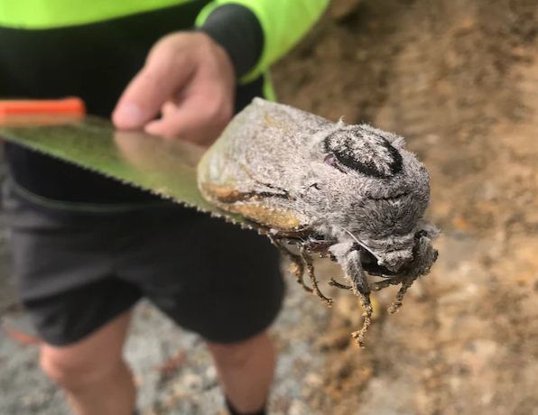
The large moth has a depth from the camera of 37.4 cm.
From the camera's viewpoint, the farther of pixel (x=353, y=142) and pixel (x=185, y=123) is pixel (x=185, y=123).
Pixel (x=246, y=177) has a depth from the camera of 42.5 cm.
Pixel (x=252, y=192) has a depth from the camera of 41.8 cm.
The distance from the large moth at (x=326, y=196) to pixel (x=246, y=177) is 6.1 cm.
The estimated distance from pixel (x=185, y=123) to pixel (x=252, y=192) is 15.4 cm.
